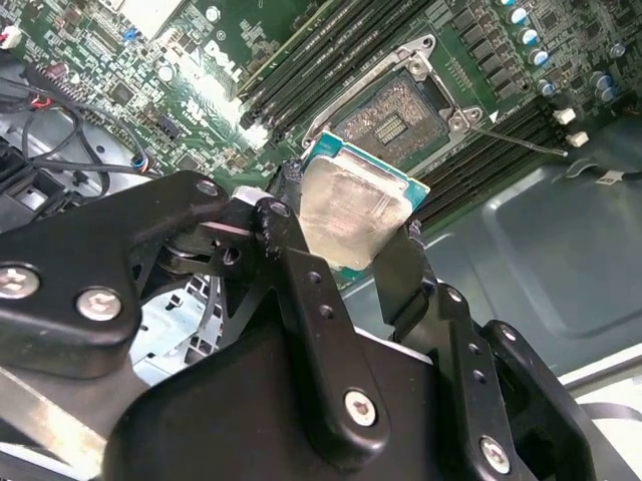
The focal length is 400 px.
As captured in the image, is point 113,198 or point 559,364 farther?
point 559,364

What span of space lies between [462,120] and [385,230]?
0.460 ft

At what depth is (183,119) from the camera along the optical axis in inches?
10.22

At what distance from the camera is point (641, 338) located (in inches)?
6.55

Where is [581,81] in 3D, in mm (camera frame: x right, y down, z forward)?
(160, -96, 241)

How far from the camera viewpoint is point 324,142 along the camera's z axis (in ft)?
0.438

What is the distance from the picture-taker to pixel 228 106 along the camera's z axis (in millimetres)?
254

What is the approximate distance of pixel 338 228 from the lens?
0.495ft

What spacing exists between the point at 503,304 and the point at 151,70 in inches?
9.92

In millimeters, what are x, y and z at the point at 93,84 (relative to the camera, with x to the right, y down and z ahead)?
(-141, -97, 247)

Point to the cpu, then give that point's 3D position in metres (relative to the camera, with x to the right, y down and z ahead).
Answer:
(356, 199), at (0.013, -0.014, 0.143)

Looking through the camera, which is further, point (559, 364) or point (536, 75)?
point (536, 75)

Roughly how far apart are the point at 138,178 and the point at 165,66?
94 mm

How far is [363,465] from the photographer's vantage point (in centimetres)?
5.9

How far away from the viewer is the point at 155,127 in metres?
0.263

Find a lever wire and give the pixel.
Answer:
[530, 145]

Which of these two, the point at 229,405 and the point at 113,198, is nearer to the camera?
the point at 229,405

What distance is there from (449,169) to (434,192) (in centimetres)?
2.0

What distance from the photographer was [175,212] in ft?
0.293
